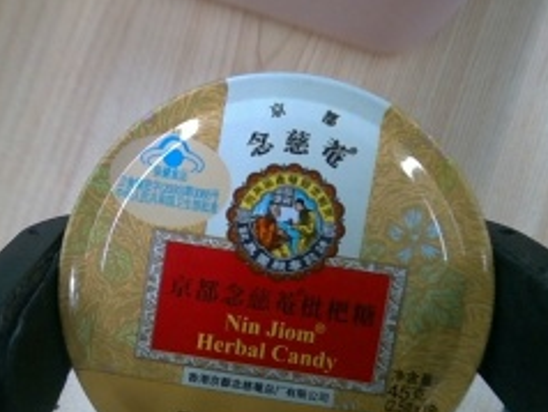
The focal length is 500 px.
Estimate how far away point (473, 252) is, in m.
0.07
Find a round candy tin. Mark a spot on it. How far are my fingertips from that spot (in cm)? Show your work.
Where the fingertips would meet: at (252, 249), depth ≈ 11.4 cm
Round candy tin: at (279, 286), depth ≈ 6.9 cm
Ahead = object depth − fingertip depth = 6.9 − 11.4 = -4.5 cm
Right of the fingertips ≈ 0.0 cm
Down from the fingertips ≈ 0.2 cm
Distance = √(ahead² + right² + down²) = √((-4.5)² + 0.0² + 0.2²) = 4.5 cm
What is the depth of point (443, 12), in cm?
16.6
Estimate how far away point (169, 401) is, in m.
0.07
